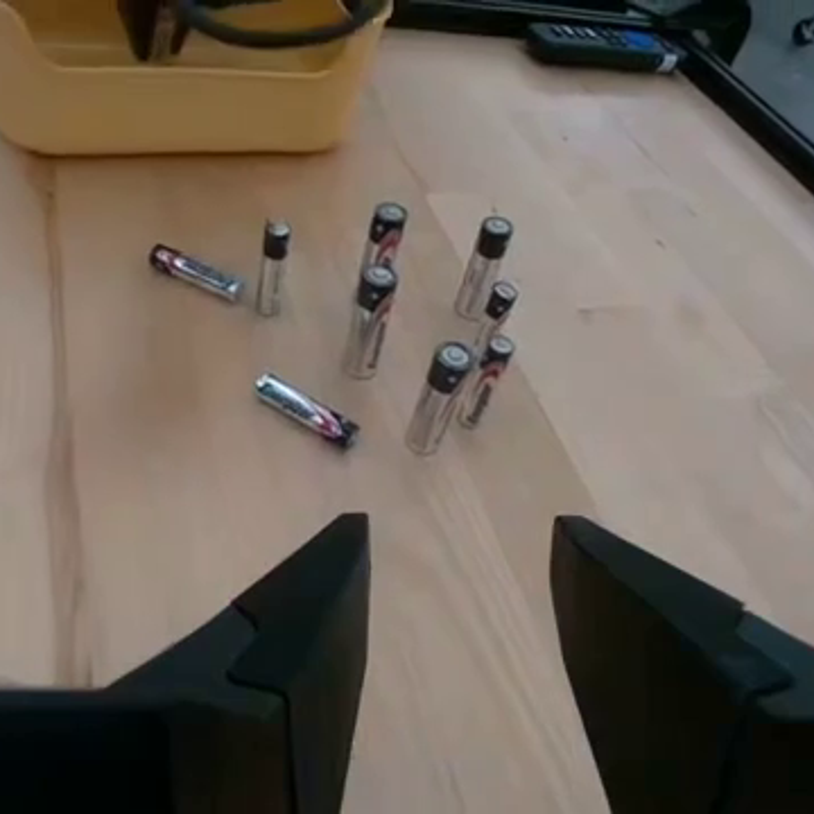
The black-and-copper cylindrical battery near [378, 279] is the goal: which vertical direction on screen gets the yellow tray near [238, 100] there?
Answer:
down
Which way across the photo must the black-and-copper cylindrical battery be dragged so that it reaches the yellow tray near [238, 100]? Answer right or left.
Answer:
left
